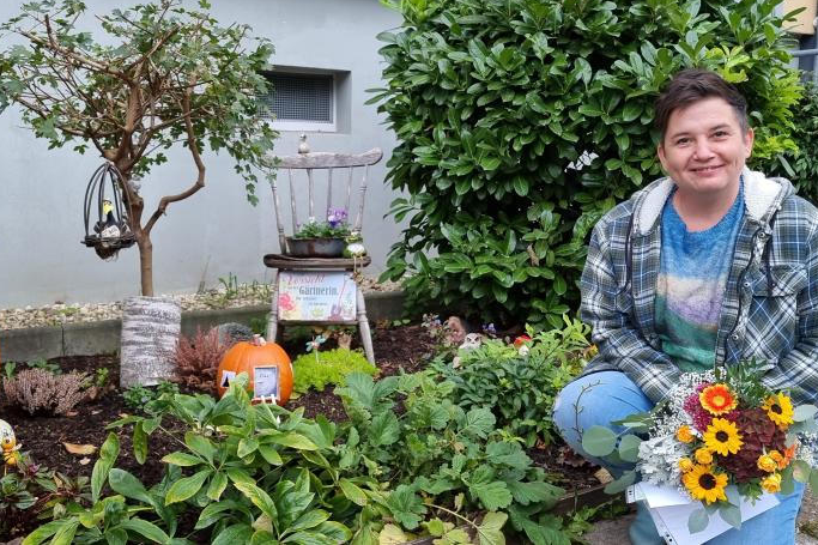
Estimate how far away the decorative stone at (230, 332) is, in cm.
418.9
